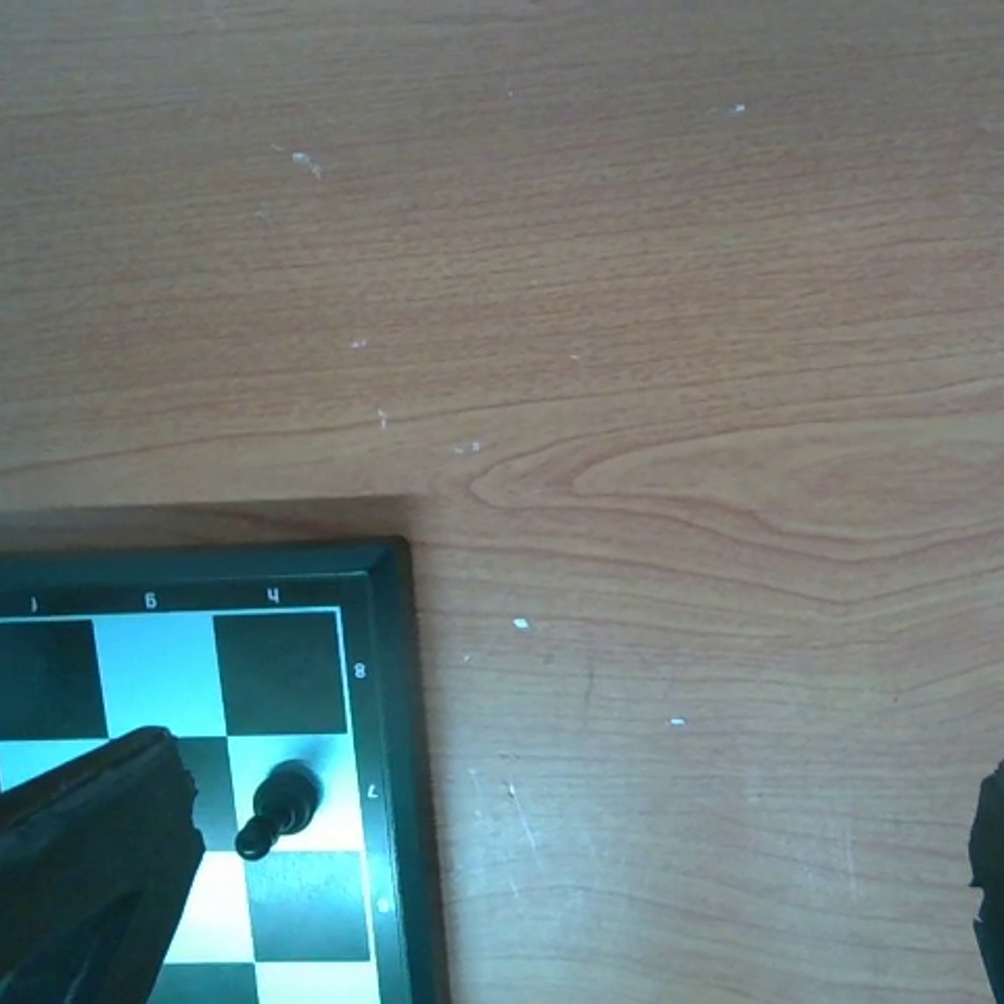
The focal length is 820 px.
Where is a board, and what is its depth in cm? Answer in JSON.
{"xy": [270, 657], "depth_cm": 20.2}
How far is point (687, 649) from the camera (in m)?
0.212
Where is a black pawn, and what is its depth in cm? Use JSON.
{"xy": [289, 793], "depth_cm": 20.3}
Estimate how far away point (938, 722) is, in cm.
21.1
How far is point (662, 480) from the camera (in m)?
0.207
